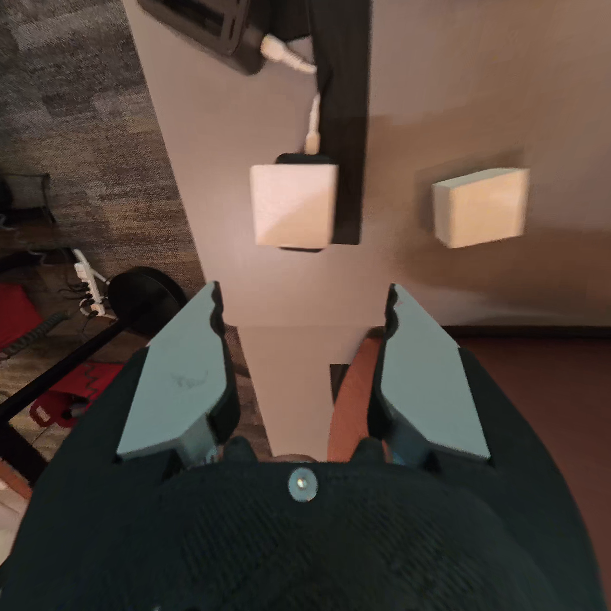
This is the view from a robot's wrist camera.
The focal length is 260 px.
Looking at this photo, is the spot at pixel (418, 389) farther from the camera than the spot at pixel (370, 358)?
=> No.
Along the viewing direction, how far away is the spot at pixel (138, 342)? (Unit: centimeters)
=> 150.8 cm.
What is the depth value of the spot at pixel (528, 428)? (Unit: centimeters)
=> 6.4 cm.
